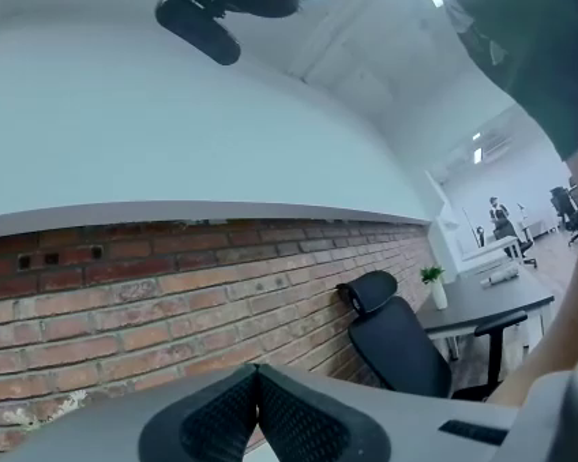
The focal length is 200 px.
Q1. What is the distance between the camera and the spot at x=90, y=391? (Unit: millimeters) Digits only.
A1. 232

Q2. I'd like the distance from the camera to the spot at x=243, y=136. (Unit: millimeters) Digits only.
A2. 753

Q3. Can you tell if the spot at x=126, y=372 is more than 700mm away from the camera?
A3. no

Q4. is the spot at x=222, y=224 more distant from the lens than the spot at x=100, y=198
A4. yes

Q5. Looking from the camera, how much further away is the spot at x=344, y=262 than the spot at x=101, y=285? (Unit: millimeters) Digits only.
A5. 654

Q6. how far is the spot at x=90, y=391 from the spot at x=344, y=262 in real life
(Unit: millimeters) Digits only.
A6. 1060

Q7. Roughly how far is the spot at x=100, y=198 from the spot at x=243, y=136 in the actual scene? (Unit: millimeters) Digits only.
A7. 553

